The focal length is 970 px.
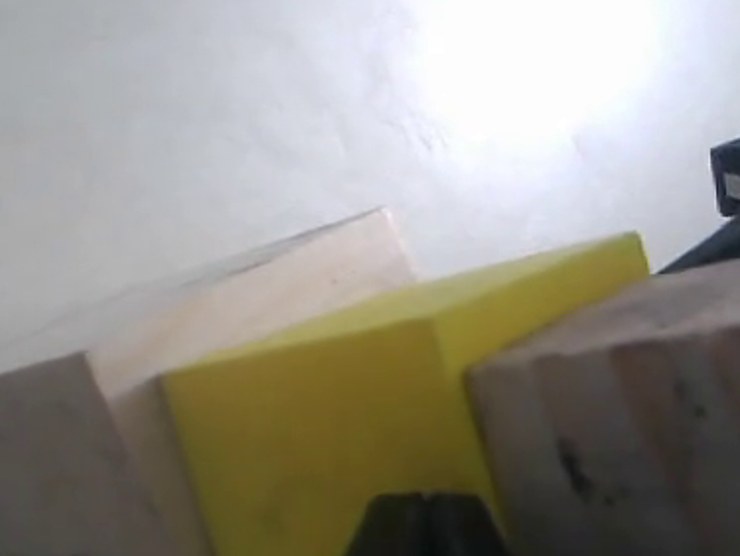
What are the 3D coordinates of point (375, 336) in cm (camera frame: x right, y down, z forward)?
(0.1, 0.8, 13.2)

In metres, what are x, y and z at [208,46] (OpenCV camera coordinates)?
(-0.046, -0.067, 0.286)

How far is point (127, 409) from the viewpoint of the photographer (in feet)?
0.522

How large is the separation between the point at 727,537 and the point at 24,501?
127mm

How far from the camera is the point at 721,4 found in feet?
1.909

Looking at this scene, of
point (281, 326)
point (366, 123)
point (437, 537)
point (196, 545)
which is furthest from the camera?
point (366, 123)

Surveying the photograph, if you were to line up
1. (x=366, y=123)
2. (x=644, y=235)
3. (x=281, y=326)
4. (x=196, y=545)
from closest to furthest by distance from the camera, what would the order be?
1. (x=196, y=545)
2. (x=281, y=326)
3. (x=366, y=123)
4. (x=644, y=235)

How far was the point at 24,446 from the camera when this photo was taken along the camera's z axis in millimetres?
175

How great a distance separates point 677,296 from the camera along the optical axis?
0.435ft

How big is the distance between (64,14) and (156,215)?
55mm

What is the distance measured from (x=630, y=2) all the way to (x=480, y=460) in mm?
415

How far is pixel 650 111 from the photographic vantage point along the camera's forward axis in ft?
1.601

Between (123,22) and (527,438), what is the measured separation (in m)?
0.187

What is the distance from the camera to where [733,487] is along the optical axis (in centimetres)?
11.0

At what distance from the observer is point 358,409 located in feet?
0.447

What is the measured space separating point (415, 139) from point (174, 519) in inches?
8.35

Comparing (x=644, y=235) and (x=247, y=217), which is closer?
(x=247, y=217)

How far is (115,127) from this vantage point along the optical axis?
0.848 ft

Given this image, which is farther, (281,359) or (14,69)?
(14,69)

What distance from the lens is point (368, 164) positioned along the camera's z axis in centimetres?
32.6

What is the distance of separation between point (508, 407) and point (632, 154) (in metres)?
0.365

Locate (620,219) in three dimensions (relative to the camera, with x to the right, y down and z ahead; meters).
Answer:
(0.116, -0.027, 0.447)

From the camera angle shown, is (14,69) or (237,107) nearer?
(14,69)
